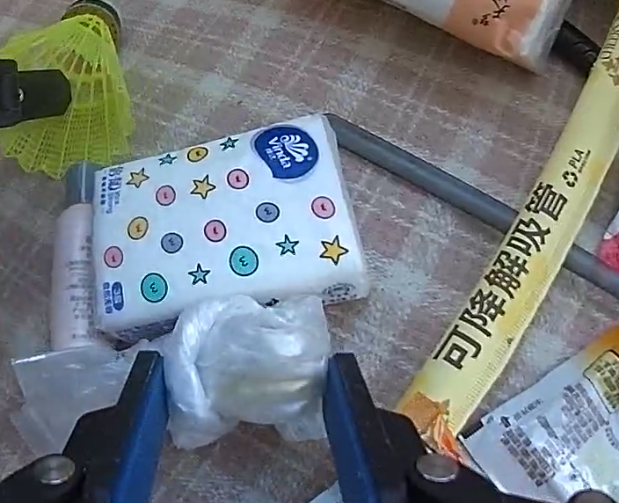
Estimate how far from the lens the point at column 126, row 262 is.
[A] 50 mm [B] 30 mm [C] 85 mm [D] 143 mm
D
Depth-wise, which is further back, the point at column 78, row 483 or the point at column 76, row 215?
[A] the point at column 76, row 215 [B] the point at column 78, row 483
A
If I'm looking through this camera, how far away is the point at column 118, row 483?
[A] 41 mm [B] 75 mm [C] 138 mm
B
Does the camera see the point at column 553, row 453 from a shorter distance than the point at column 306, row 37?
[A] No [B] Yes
B
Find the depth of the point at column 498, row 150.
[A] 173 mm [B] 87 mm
A
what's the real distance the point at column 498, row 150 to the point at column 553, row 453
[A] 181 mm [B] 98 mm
B
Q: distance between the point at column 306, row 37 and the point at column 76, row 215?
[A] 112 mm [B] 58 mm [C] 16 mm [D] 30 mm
A
